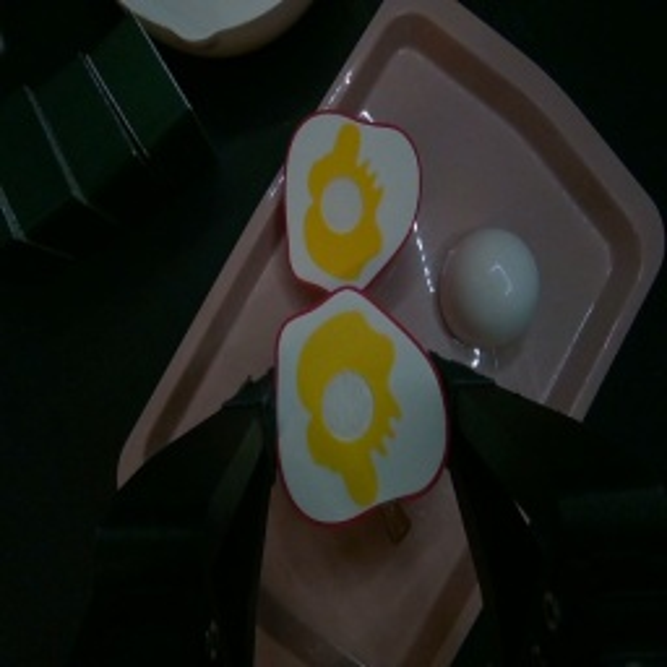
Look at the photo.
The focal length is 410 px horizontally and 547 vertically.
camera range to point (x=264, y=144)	180 millimetres.
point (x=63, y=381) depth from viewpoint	174 millimetres.
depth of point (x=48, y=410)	174 millimetres.
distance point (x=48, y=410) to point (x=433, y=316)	167 millimetres.
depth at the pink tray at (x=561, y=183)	174 millimetres.
